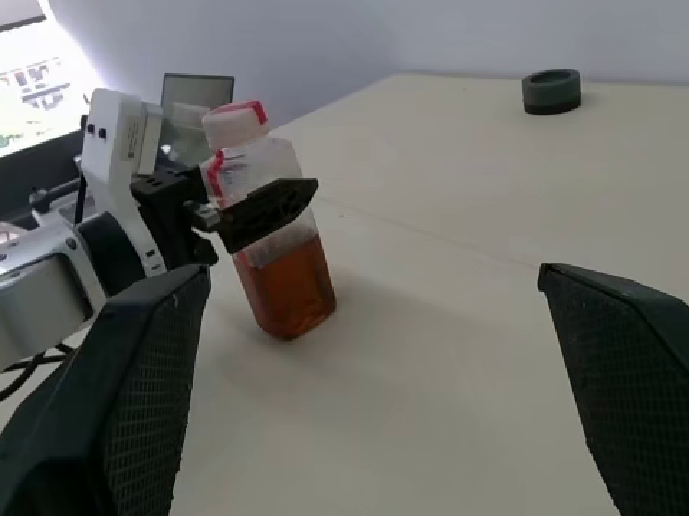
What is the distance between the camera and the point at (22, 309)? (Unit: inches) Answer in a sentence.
Along the camera's viewing axis, the point at (22, 309) is 10.8 inches out.
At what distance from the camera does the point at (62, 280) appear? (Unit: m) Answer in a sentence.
The point at (62, 280) lies at roughly 0.288 meters from the camera.
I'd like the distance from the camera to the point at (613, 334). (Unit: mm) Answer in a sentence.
The range from the camera to the point at (613, 334) is 81 millimeters.
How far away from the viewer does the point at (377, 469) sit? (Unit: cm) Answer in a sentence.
In this image, the depth of the point at (377, 469) is roughly 29.0 centimeters.
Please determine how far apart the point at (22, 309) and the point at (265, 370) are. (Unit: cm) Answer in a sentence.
The distance separating the point at (22, 309) and the point at (265, 370) is roughly 15.6 centimeters.
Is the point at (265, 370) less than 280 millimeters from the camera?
No
